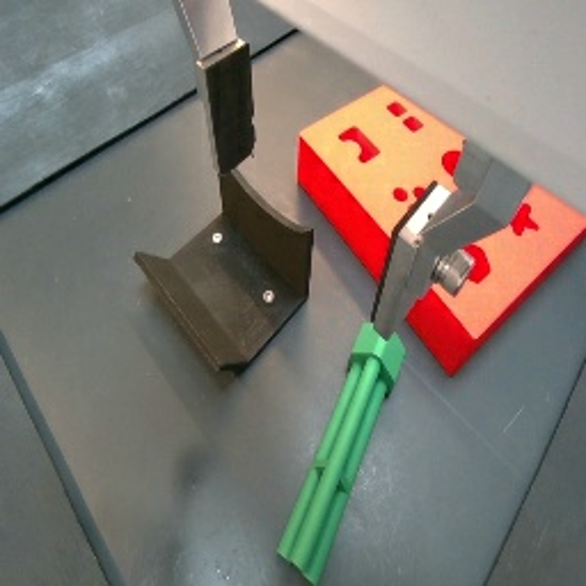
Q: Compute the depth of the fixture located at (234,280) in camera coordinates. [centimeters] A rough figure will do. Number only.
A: 34
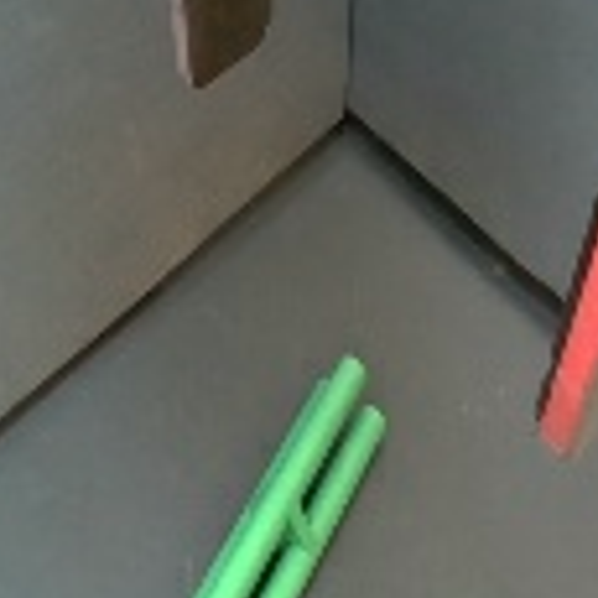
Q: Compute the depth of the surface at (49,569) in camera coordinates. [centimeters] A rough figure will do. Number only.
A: 31
